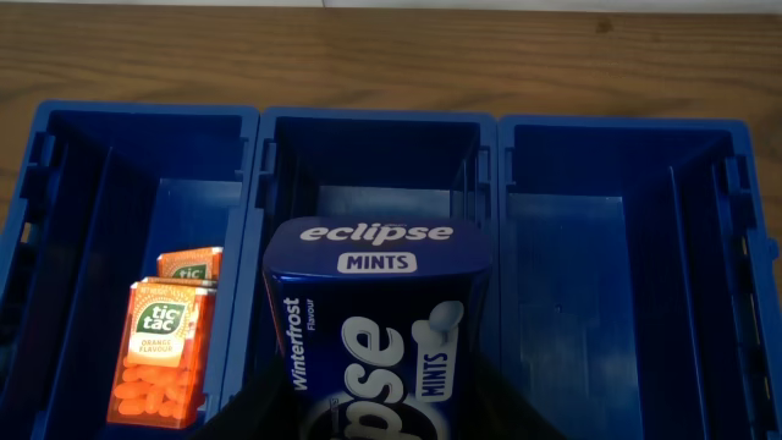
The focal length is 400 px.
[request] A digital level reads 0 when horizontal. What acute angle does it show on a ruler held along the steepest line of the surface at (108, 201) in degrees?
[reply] 90
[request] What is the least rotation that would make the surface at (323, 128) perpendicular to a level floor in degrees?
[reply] 6
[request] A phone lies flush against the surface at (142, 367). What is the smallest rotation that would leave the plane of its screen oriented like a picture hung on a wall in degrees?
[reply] 83
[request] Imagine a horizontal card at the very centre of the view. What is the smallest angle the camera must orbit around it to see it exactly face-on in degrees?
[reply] 14
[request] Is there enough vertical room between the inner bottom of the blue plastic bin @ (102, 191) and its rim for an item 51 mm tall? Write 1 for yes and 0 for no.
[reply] 1
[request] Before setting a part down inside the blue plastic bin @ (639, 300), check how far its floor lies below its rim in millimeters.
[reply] 79
